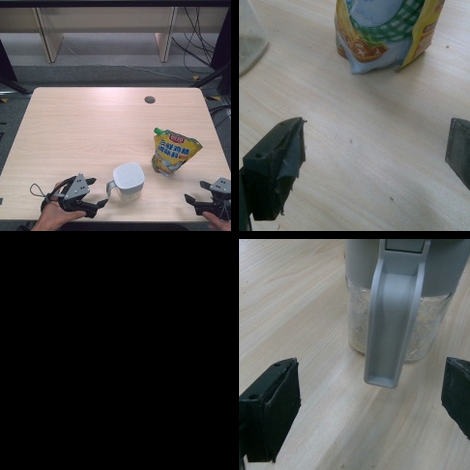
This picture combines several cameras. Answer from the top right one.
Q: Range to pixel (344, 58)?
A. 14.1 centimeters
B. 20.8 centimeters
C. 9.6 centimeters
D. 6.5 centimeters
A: B.
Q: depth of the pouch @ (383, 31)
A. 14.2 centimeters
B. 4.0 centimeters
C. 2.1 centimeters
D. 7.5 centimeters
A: A.
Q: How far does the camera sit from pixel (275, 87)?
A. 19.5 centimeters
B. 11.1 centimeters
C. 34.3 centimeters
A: A.
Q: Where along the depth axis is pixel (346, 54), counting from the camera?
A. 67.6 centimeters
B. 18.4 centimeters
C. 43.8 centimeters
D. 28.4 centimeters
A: B.
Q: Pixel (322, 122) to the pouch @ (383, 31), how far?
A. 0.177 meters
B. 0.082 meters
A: B.
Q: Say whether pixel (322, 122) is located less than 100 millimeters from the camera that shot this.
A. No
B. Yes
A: A.
